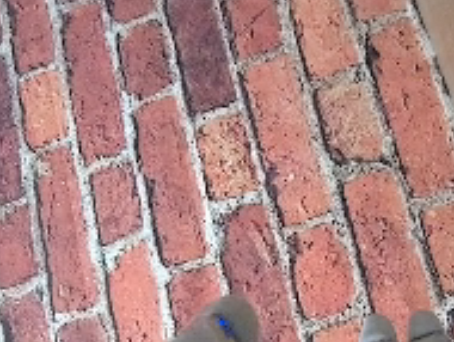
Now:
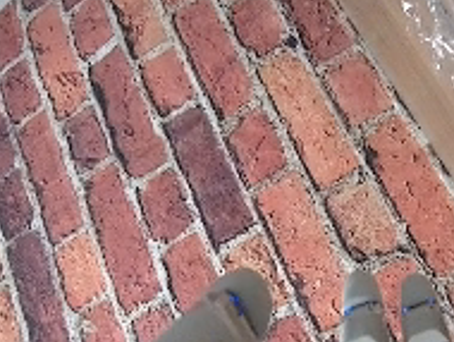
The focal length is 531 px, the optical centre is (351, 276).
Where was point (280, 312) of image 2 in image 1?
[246, 197]
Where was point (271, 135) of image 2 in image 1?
[271, 9]
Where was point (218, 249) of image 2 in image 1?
[193, 119]
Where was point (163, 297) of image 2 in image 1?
[127, 156]
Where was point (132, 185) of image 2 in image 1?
[113, 29]
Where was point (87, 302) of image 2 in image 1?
[46, 143]
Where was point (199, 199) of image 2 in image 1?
[182, 61]
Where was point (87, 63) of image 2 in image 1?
out of view
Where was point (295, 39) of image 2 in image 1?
out of view
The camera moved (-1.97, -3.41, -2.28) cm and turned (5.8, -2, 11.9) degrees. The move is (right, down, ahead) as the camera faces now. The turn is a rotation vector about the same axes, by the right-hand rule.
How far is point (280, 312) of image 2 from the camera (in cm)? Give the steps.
Match in image 1: (246, 197)
Lens distortion: small, but non-square pixels can throw off triangulation
Depth ≈ 59.8 cm
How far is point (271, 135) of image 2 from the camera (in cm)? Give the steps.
Match in image 1: (271, 9)
Lens distortion: small, but non-square pixels can throw off triangulation
Depth ≈ 65.4 cm
